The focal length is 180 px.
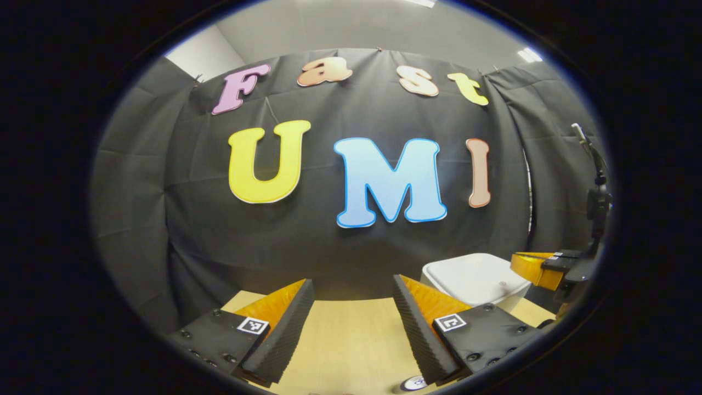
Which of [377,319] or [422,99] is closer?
[377,319]

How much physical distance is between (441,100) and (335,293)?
101.7cm

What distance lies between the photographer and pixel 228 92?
55.4 cm

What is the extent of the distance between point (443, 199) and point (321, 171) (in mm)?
448

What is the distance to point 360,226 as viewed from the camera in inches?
22.25

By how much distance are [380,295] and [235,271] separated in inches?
23.55

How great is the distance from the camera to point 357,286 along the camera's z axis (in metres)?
0.577

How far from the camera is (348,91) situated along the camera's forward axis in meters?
0.571

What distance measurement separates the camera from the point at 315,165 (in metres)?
0.567

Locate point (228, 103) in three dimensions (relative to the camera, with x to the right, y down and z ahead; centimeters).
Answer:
(-58.7, -53.8, 55.5)

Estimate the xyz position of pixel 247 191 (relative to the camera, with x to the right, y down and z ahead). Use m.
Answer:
(-0.372, -0.044, 0.551)

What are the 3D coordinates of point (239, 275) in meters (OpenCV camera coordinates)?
(-0.456, 0.338, 0.555)

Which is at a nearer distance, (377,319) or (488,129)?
(377,319)

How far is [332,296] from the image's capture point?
1.895 ft

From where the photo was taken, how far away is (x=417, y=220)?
0.569 metres

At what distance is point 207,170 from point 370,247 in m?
0.753

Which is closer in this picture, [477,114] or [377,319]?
[377,319]

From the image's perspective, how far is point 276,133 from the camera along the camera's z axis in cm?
56.0

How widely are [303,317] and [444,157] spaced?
0.685m

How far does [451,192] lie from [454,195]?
0.017 metres

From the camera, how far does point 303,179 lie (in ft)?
1.855
